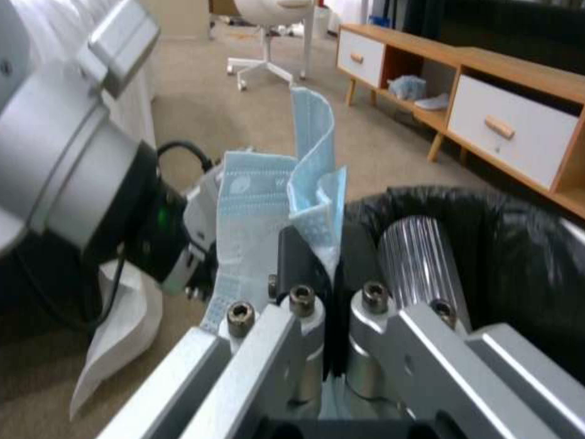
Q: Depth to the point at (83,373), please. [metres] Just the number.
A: 0.576
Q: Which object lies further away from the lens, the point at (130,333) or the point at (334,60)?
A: point at (334,60)
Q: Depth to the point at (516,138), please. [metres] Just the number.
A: 1.116
